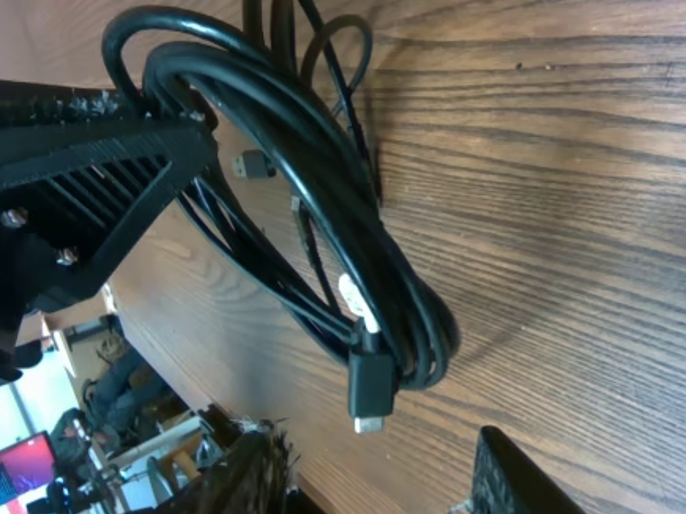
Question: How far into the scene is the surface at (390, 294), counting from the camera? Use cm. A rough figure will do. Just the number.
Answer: 12

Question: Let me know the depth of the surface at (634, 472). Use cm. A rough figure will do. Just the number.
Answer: 18

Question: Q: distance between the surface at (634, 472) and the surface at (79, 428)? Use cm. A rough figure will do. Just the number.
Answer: 335

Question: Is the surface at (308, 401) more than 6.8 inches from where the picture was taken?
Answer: Yes.

